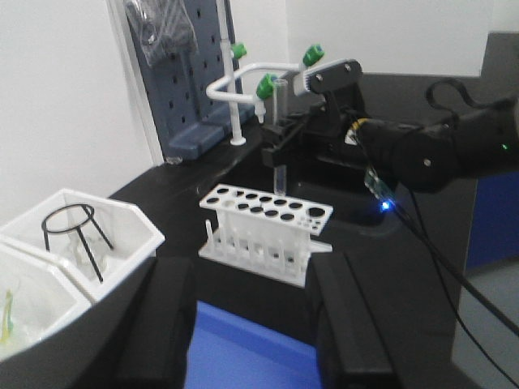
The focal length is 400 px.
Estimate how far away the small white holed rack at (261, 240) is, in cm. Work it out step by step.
True span ≈ 13.4 cm
Opposite edges: (255, 272), (272, 194)
Apparent span = √((272 − 255)² + (272 − 194)²) = 80 px
Depth = focal length × true span / apparent span = 400 × 13.4 / 80 = 67.0 cm
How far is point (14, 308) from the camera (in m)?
0.610
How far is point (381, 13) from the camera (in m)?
1.370
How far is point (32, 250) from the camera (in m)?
0.599
